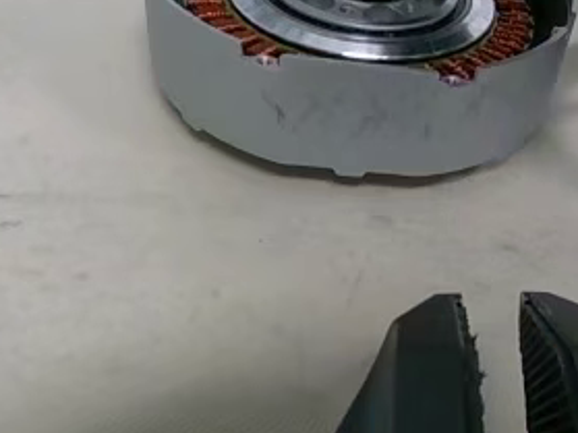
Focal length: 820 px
(1) What is the true 3D distance from pixel x=421, y=197 to pixel x=197, y=394?
Solution: approx. 63 millimetres
(2) Which is further into the scene, pixel x=521, y=154 or pixel x=197, y=394?
Solution: pixel x=521, y=154
(3) Pixel x=208, y=36 — depth?
Solution: approx. 153 millimetres
